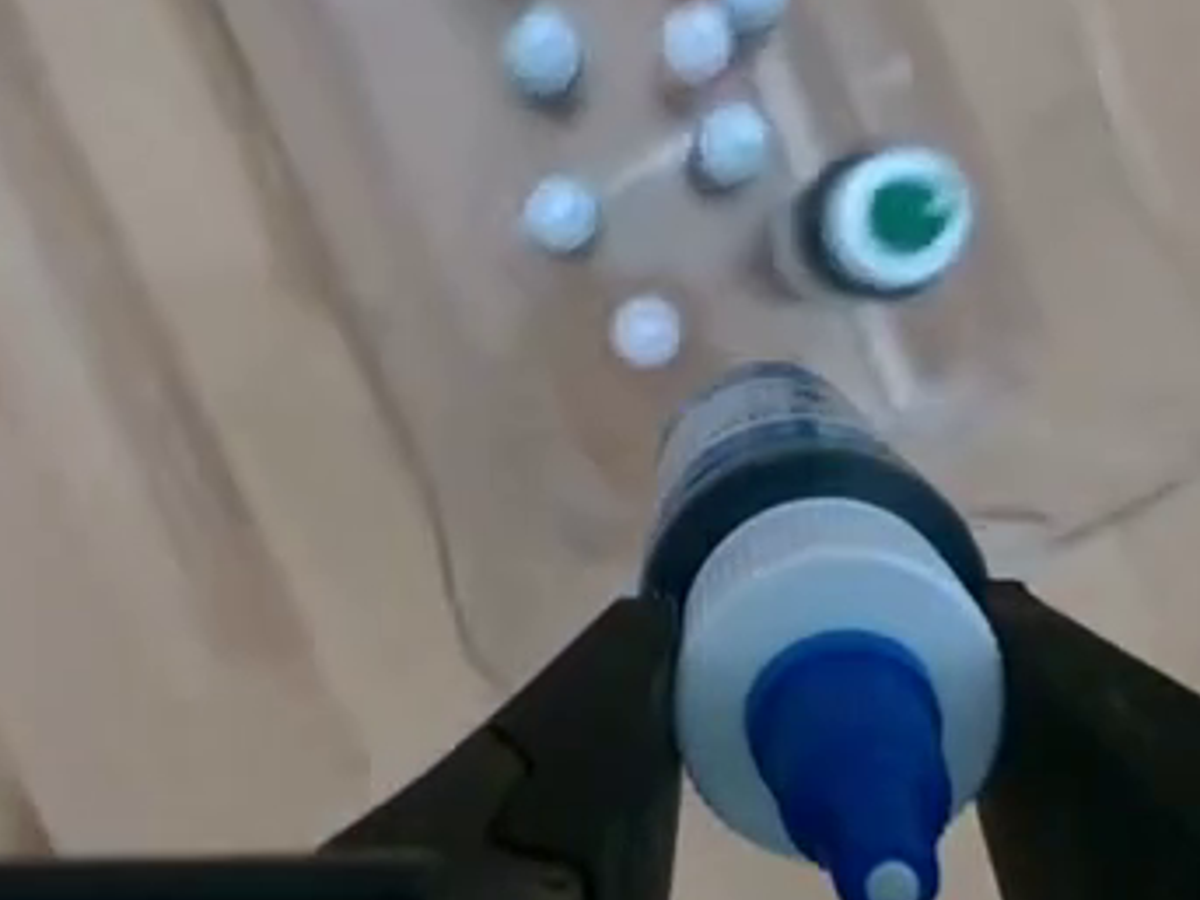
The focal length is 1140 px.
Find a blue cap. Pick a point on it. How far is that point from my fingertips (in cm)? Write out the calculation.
Where the fingertips would meet: at (824, 623), depth ≈ 10.9 cm
Blue cap: at (841, 709), depth ≈ 8.6 cm
Forward = object depth − fingertip depth = 8.6 − 10.9 = -2.3 cm
Right of the fingertips ≈ -0.1 cm
Down from the fingertips ≈ 0.3 cm
Distance = √(forward² + right² + down²) = √((-2.3)² + (-0.1)² + 0.3²) = 2.3 cm
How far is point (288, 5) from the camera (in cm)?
32.3
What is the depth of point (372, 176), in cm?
32.9
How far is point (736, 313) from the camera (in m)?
0.34
